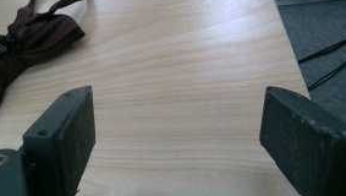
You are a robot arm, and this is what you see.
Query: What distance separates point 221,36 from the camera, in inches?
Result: About 7.3 inches
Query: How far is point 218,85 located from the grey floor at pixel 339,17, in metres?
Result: About 1.198 metres
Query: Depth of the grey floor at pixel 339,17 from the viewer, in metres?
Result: About 1.111 metres
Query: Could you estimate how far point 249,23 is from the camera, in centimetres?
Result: About 18.7 centimetres
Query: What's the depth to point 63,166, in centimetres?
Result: About 7.0 centimetres
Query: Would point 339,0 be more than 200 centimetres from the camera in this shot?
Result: No
